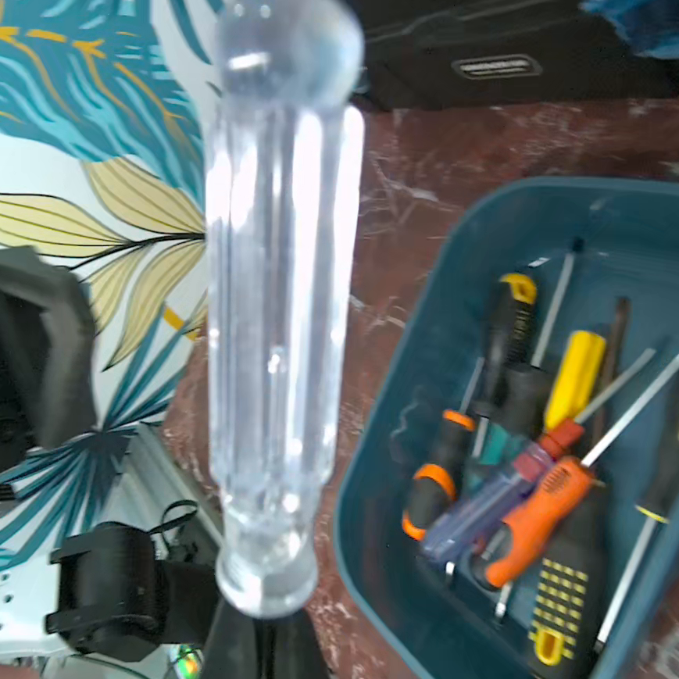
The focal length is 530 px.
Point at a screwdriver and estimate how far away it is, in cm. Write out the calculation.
Location: (432, 492)
Edges: (415, 539), (480, 360)
Size in the image = sqrt((480 - 415)^2 + (539 - 360)^2) = 190 px
Real size: about 11.6 cm
Depth = focal length * real size / size in the image = 530 * 11.6 / 190 = 32.4 cm
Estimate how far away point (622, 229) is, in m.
0.282
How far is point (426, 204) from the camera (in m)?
0.439
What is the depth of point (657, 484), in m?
0.246
